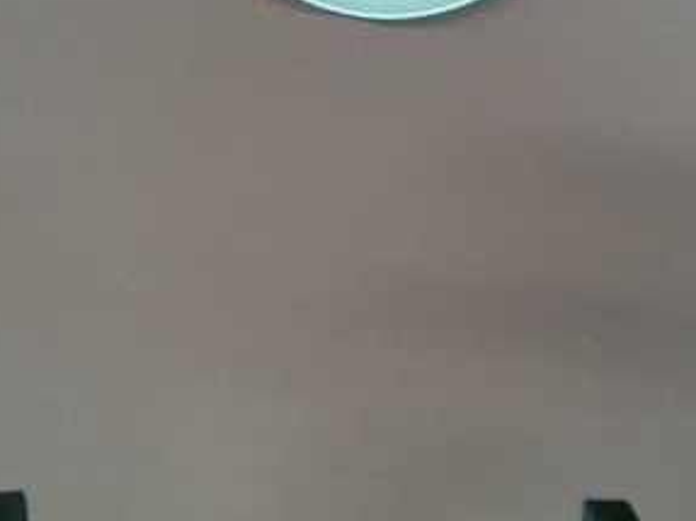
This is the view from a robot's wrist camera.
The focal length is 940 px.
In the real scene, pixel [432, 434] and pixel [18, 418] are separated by 10.6 inches, point to point.
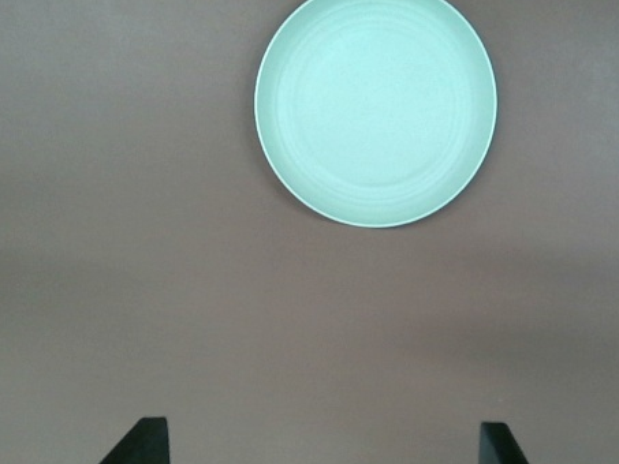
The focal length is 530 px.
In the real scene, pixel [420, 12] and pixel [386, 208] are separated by 7.3 inches, point to point.
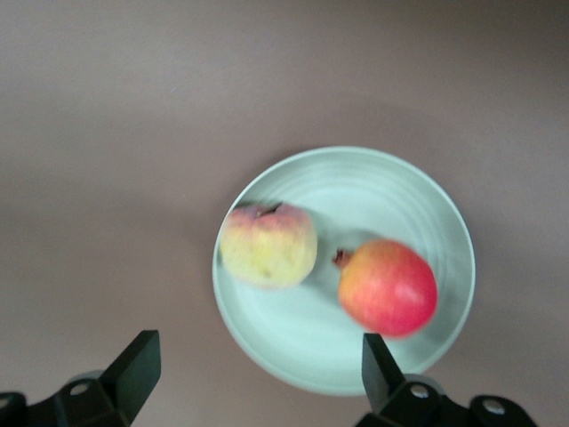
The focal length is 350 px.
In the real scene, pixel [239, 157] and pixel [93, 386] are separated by 9.2 inches, point to point.
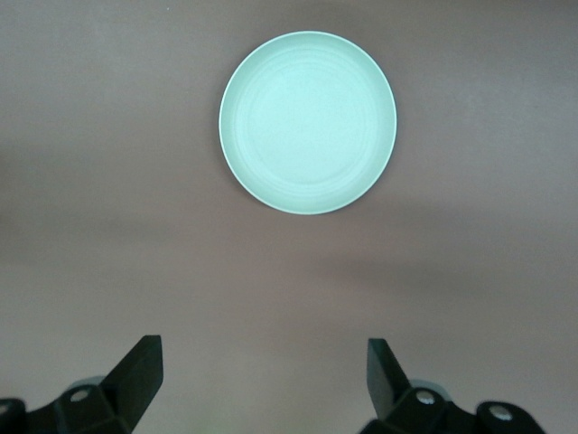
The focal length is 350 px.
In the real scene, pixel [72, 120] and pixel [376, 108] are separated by 15.8 inches, point to point.
